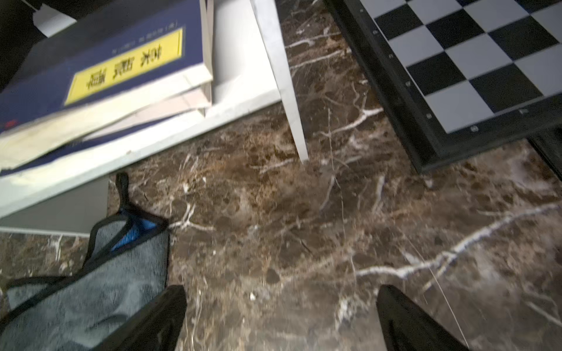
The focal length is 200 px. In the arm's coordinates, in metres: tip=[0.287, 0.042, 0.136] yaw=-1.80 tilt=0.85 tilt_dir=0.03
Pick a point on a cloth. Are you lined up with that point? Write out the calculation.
Cloth: at (91, 289)
Going straight down, the gripper lands at: (316, 273)
Error right in the picture ≈ -0.274 m
Error up in the picture ≈ -0.021 m
Picture right, in the arm's axes = (cos(yaw), sin(yaw)) = (cos(-1.80), sin(-1.80)) = (-0.227, -0.974)
Picture up, in the arm's axes = (-sin(yaw), cos(yaw)) = (0.974, -0.227)
Move = error right × picture right + error up × picture up = -0.274 × (-0.227, -0.974) + (-0.021) × (0.974, -0.227) = (0.042, 0.272) m
Goal = tip + move = (0.287, 0.042) + (0.042, 0.272) = (0.329, 0.314) m
Length of the move = √(0.042² + 0.272²) = 0.275 m
Lined up (within 0.02 m)? 0.275 ≥ 0.02, so no
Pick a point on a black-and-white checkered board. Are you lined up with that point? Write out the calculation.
Black-and-white checkered board: at (471, 60)
Going straight down, the gripper lands at: (316, 273)
Error right in the picture ≈ 0.165 m
Error up in the picture ≈ 0.185 m
Picture right, in the arm's axes = (cos(yaw), sin(yaw)) = (cos(-1.80), sin(-1.80)) = (-0.227, -0.974)
Picture up, in the arm's axes = (-sin(yaw), cos(yaw)) = (0.974, -0.227)
Move = error right × picture right + error up × picture up = 0.165 × (-0.227, -0.974) + 0.185 × (0.974, -0.227) = (0.143, -0.203) m
Goal = tip + move = (0.287, 0.042) + (0.143, -0.203) = (0.430, -0.161) m
Length of the move = √(0.143² + (-0.203)²) = 0.248 m
Lined up (within 0.02 m)? 0.248 ≥ 0.02, so no
